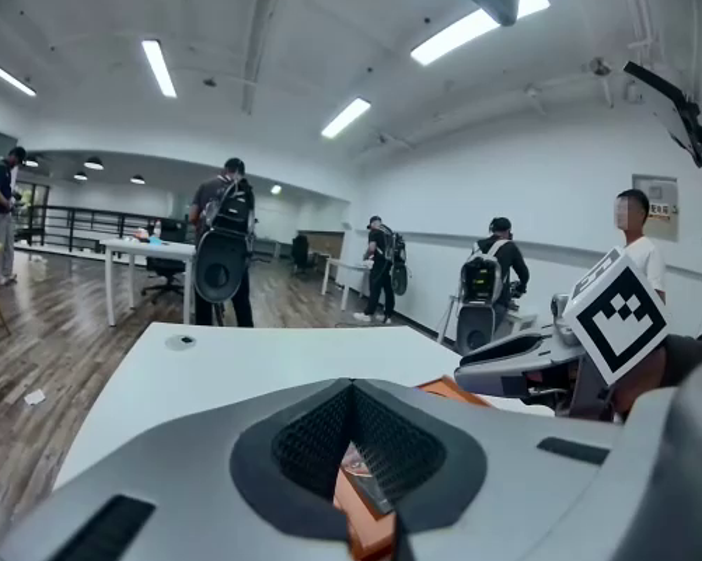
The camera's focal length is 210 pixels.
Tell me which of the surface at 384,251 and the surface at 479,246 sits nearer to the lens. The surface at 479,246
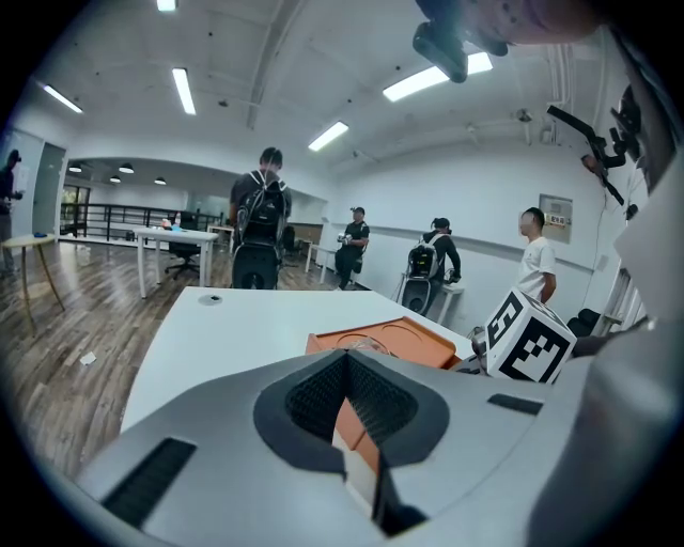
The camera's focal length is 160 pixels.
Tell me which of the surface at 219,197 and the surface at 400,207 sits nearer to the lens. The surface at 400,207
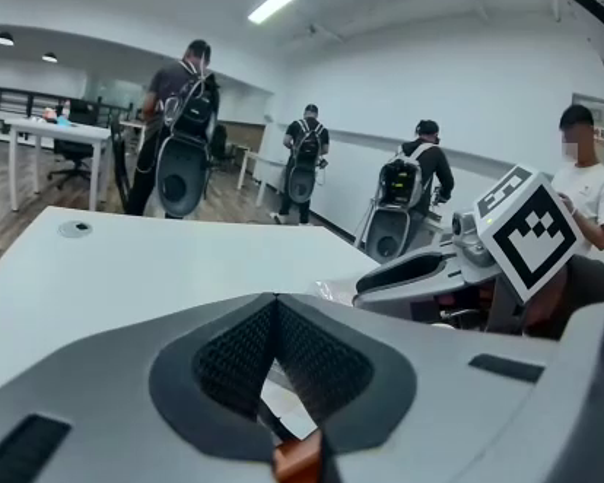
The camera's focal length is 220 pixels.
Tell me which of the surface at 86,295 and the surface at 247,67 sits nearer to the lens. The surface at 86,295
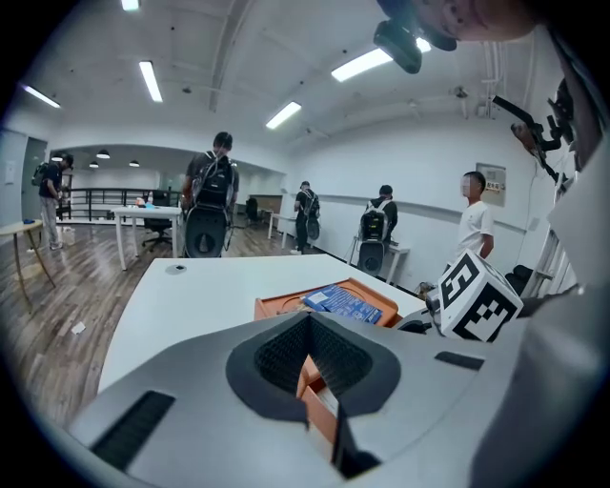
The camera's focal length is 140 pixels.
Tell me which of the surface at 254,183 and the surface at 366,284 sits nearer to the lens. The surface at 366,284
